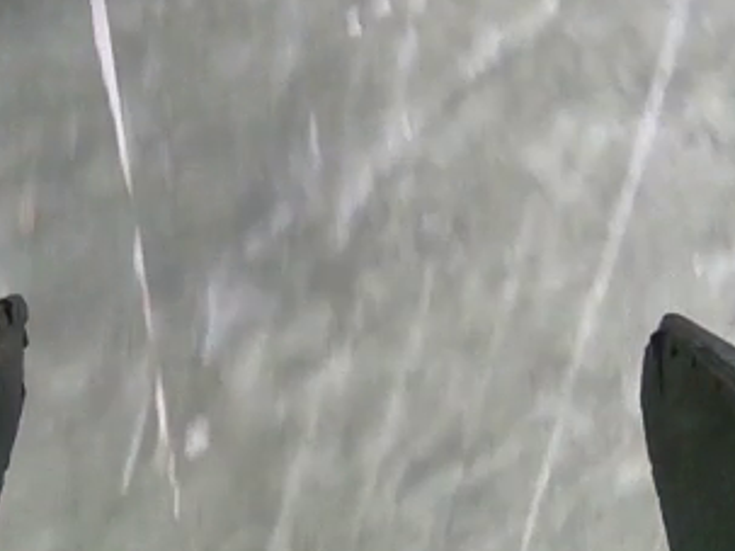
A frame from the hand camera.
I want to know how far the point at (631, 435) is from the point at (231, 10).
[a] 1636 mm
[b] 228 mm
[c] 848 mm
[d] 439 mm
b
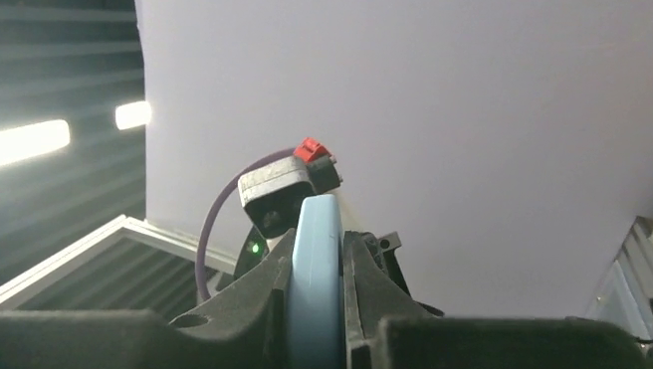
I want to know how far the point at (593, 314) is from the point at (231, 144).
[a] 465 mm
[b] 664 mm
b
